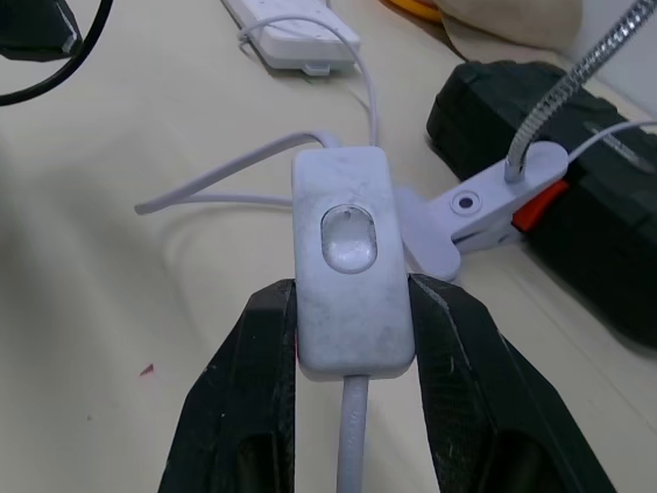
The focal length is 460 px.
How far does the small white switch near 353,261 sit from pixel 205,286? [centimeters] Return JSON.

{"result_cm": 15.6}

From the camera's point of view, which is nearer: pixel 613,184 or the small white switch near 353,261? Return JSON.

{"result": "small white switch near 353,261"}

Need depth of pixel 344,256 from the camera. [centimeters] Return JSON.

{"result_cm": 9.6}

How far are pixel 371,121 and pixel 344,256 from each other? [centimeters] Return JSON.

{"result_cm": 30.9}

